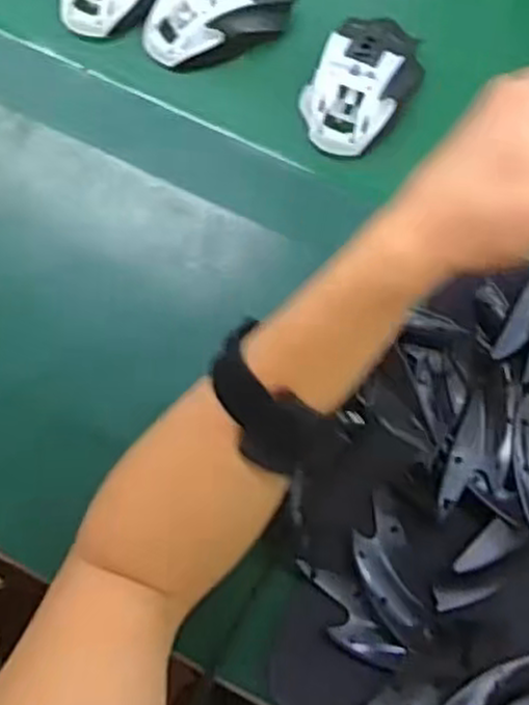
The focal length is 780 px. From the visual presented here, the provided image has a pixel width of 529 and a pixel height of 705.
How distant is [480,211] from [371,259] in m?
0.049

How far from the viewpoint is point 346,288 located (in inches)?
12.98

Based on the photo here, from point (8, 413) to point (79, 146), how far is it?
0.186 m

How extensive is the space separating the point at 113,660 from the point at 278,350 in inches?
5.58

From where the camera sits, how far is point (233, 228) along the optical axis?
52.6 centimetres

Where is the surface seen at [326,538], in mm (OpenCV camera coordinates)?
(37, 106, 466)

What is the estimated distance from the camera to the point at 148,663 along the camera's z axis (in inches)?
13.90

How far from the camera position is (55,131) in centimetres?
55.1

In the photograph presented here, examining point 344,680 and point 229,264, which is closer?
point 344,680

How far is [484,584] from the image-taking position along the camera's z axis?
44.6 centimetres

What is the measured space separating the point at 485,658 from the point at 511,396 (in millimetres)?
142

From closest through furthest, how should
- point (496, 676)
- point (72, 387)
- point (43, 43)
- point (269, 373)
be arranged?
point (269, 373) < point (496, 676) < point (72, 387) < point (43, 43)

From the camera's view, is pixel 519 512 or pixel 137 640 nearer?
pixel 137 640

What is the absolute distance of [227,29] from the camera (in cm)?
54.2

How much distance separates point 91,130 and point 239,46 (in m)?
0.124

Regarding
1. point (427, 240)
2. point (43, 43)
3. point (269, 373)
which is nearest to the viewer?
point (427, 240)

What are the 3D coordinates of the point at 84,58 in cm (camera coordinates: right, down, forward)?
(-13.2, -21.6, 56.5)

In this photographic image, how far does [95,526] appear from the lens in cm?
39.1

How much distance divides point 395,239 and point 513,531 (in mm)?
209

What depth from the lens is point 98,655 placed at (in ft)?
1.122

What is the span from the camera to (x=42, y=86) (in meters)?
0.556

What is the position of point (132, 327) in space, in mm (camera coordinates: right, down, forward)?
(-84, -17, 514)
